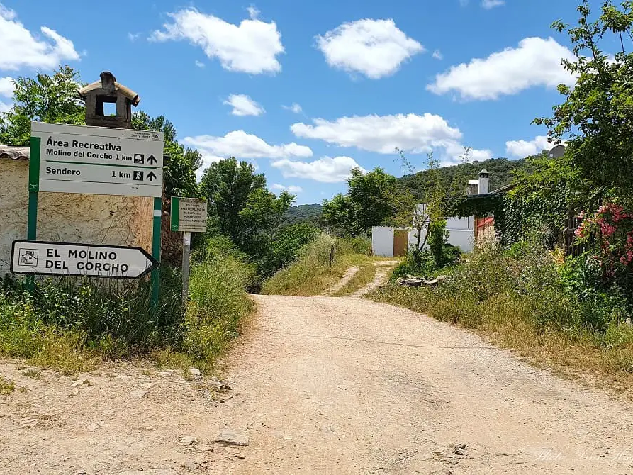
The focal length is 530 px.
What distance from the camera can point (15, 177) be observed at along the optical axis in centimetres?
765

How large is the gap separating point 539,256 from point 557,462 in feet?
26.3

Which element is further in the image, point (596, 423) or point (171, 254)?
point (171, 254)

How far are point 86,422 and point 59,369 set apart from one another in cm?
129

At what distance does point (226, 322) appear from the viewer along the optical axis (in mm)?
8440

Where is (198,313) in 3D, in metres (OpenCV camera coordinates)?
(-1.82, 1.16, 8.21)

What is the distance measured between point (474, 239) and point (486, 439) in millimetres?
12546

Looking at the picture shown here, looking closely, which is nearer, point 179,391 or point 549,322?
point 179,391

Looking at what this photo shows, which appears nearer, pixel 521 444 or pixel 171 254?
pixel 521 444

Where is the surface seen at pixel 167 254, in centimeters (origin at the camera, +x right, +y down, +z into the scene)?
(-358, 42, 1288)

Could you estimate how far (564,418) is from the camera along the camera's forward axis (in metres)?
4.98

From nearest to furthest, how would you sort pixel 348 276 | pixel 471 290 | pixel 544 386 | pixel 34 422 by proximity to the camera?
pixel 34 422 → pixel 544 386 → pixel 471 290 → pixel 348 276

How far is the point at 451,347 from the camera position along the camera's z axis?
852cm

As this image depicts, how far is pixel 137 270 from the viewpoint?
6.98 meters

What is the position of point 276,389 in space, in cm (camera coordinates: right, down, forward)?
(-45, 170, 594)

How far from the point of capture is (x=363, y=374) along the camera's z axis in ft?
21.9

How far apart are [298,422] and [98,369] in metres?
2.28

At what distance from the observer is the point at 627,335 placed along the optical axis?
23.6 feet

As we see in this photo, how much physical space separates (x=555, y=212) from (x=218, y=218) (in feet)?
91.9

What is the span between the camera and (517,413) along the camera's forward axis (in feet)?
16.9

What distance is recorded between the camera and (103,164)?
721 cm

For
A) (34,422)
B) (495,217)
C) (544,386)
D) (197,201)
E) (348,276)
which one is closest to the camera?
(34,422)

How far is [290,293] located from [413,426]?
17.9 metres
